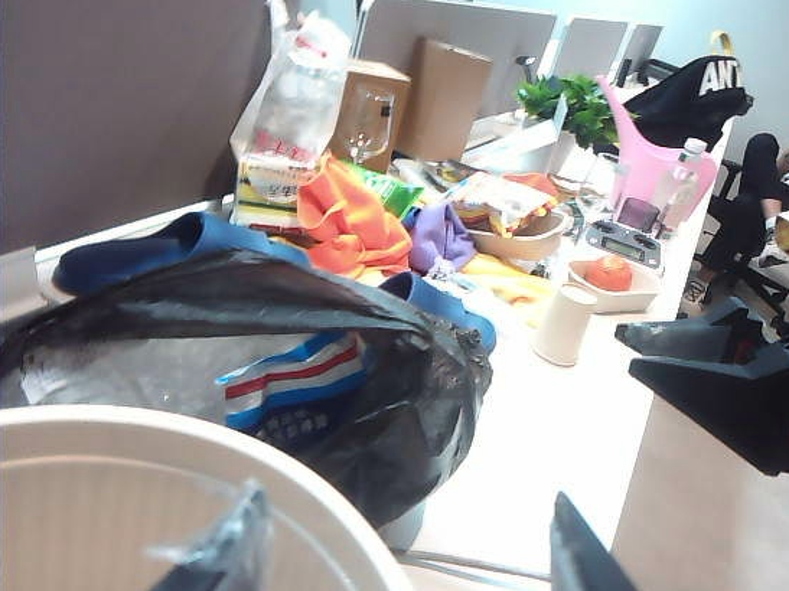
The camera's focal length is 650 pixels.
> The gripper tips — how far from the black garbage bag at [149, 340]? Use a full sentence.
The gap from the gripper tips to the black garbage bag at [149, 340] is around 14.4 in.
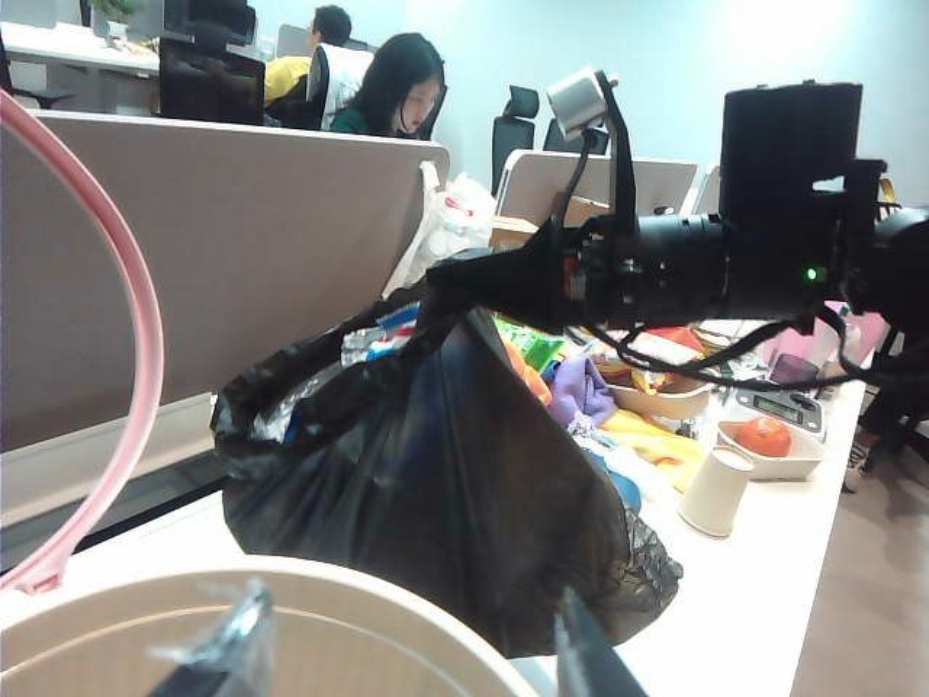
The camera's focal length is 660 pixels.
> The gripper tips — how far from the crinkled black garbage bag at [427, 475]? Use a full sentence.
The gap from the gripper tips to the crinkled black garbage bag at [427, 475] is around 12.0 in.
